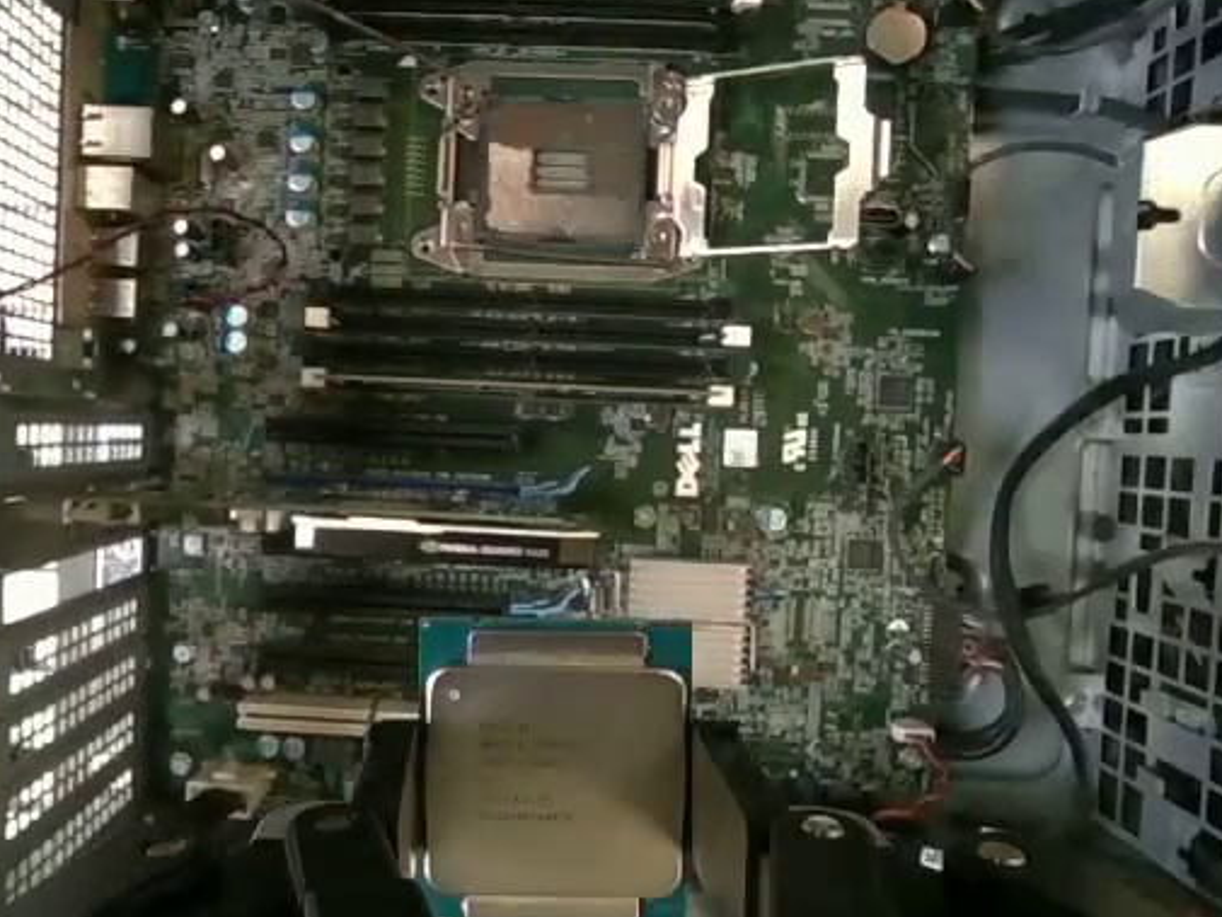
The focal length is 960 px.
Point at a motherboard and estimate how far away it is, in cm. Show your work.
Location: (557, 318)
Edge pixels: (153, 355), (954, 355)
Apparent size = 954 - 153 = 801 px
Physical size: about 28.8 cm
Depth = focal length * physical size / apparent size = 960 * 28.8 / 801 = 34.5 cm
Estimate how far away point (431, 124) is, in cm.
34.1
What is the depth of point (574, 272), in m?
0.340
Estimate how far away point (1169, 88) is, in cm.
32.8
